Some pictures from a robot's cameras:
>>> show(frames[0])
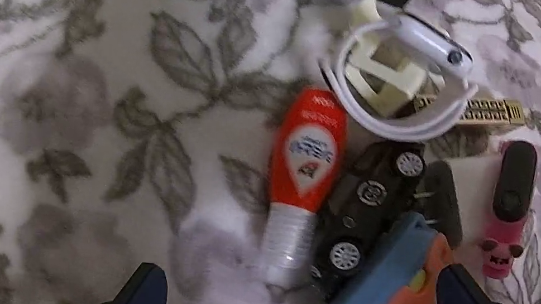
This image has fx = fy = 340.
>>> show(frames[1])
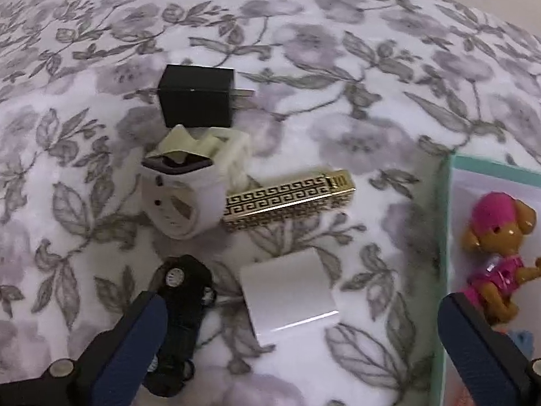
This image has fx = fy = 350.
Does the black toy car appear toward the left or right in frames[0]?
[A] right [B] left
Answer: A
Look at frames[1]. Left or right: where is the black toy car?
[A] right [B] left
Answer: B
